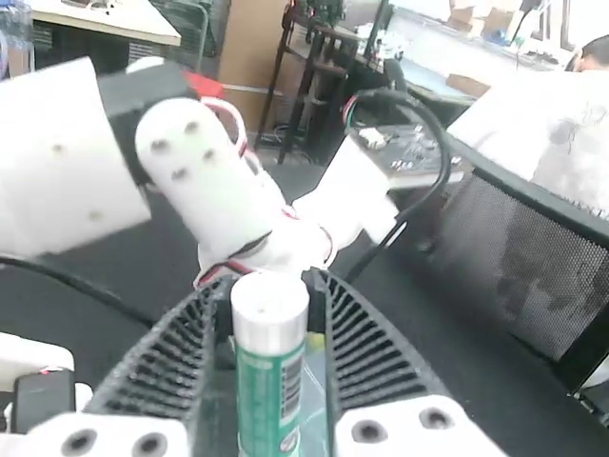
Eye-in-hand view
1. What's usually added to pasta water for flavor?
Salt
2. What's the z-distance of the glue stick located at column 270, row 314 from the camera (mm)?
around 112 mm
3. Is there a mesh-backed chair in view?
Yes, on the right side.
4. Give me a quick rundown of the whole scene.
A gripper with black ribbed fingers has a green and white tube between them, above a dark surface. A white robot arm with exposed wiring is just beyond it, and a mesh-backed chair with a person in white is on the right. The background looks like a cluttered workshop or lab with desks and cardboard.
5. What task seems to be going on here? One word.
Grasping
